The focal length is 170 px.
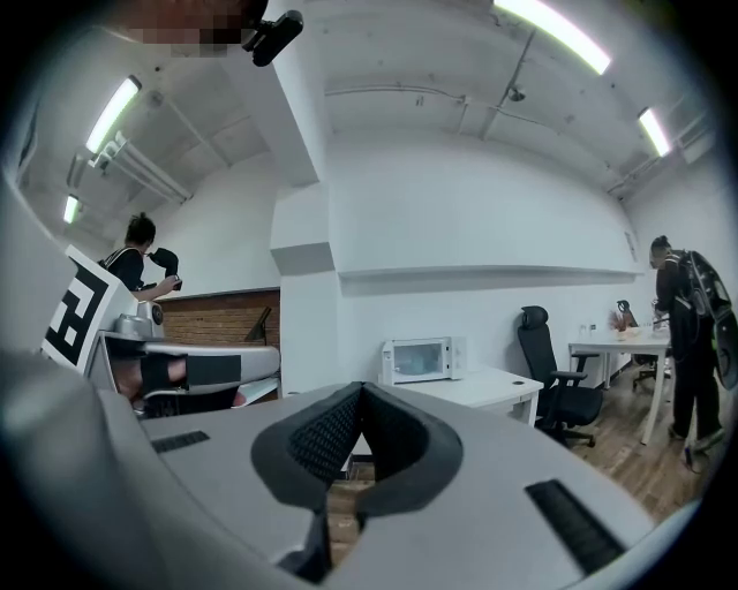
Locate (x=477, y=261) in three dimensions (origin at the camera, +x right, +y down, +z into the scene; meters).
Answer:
(0.772, -0.245, 1.102)

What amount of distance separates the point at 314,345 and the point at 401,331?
0.600 meters

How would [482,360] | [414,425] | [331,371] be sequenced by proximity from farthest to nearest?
[482,360]
[331,371]
[414,425]

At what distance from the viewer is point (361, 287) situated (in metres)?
1.277

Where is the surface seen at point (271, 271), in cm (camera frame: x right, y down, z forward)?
(-73.0, -18.4, 121.3)

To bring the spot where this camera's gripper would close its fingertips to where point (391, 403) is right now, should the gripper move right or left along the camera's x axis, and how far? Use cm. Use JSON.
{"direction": "right", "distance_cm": 1.9}

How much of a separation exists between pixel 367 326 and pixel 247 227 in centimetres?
133.5

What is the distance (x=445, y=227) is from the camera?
1156 mm

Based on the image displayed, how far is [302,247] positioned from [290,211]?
1.003 ft

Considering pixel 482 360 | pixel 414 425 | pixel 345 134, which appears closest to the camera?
pixel 414 425

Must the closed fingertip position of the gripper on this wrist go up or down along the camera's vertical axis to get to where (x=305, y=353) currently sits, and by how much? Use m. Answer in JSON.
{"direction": "down", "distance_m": 0.312}

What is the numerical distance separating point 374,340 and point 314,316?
17.61 inches

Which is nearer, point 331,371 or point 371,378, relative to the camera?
point 331,371

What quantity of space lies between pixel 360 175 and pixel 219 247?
4.610 feet

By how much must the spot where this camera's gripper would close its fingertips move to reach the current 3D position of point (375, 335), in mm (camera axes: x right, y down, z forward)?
(56, 231, 1107)

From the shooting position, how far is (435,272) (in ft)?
4.135

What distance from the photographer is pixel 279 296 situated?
4.253 ft

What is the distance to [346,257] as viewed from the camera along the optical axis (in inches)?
45.60

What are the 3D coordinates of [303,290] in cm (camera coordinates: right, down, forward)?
(-42.5, -3.2, 111.0)

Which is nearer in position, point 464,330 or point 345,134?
point 464,330

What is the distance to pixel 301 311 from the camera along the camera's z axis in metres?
1.088

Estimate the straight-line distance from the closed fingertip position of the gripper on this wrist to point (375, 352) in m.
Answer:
1.143

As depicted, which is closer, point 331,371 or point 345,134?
point 331,371

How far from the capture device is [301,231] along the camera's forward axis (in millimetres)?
1020

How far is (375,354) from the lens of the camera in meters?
1.192

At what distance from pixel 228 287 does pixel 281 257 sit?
2.083 feet

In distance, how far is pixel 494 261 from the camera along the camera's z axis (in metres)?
1.095
